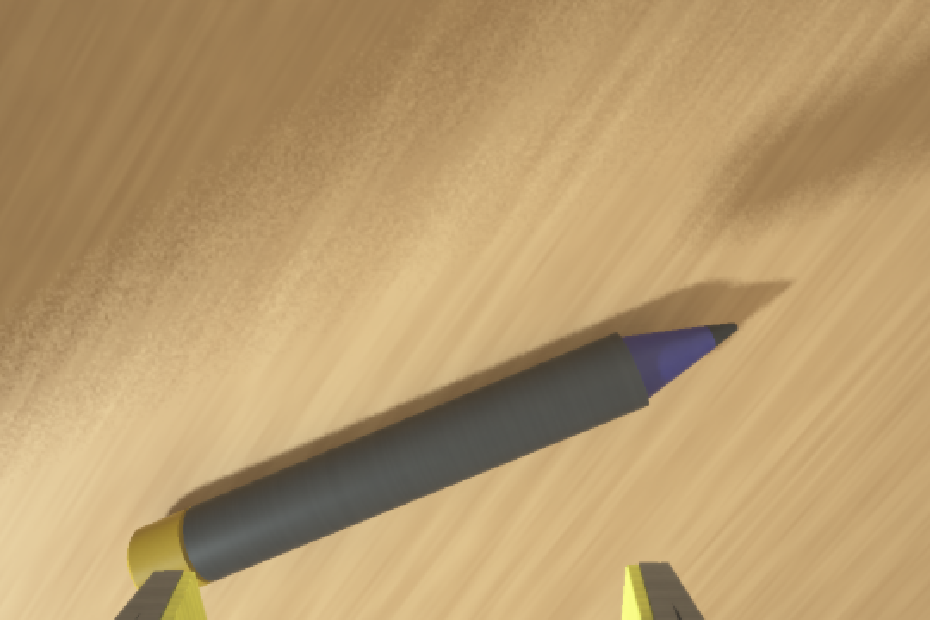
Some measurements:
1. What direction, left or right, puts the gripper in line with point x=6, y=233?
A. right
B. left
B.
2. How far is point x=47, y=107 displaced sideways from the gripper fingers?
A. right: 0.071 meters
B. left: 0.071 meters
B.
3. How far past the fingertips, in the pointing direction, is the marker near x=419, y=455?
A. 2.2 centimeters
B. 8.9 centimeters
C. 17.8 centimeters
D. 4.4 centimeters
D.
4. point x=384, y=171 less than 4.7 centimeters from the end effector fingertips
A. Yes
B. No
B.
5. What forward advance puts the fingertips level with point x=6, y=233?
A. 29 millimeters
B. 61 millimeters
B.
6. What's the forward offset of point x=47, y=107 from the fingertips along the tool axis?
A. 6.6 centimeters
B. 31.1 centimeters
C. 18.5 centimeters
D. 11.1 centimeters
A.
